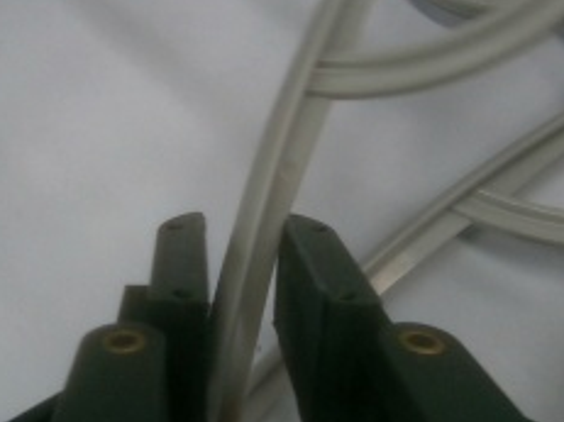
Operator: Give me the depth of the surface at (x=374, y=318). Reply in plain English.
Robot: The scene depth at the surface at (x=374, y=318) is 76 millimeters.
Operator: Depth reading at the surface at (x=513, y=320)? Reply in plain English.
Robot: From where the picture was taken, the surface at (x=513, y=320) is about 139 millimeters away.
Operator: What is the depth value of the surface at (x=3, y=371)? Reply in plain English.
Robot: The image puts the surface at (x=3, y=371) at a depth of 142 millimeters.
